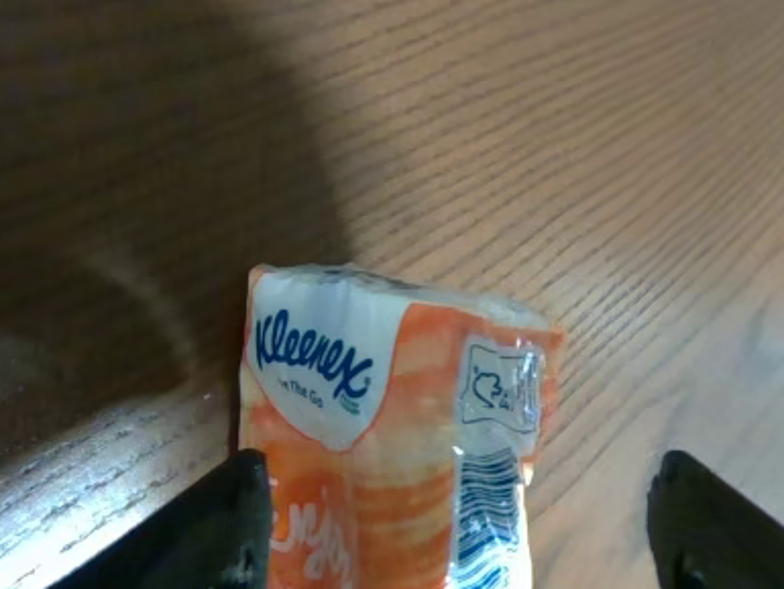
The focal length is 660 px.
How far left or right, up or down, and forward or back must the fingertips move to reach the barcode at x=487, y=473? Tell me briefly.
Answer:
Travel 0.5cm to the right, 1.0cm up and 0.7cm back.
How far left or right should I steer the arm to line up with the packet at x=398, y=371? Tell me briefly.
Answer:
For the packet at x=398, y=371: 0.6cm to the left.
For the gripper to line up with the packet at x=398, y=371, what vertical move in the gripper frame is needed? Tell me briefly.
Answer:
It's 2.4cm up.
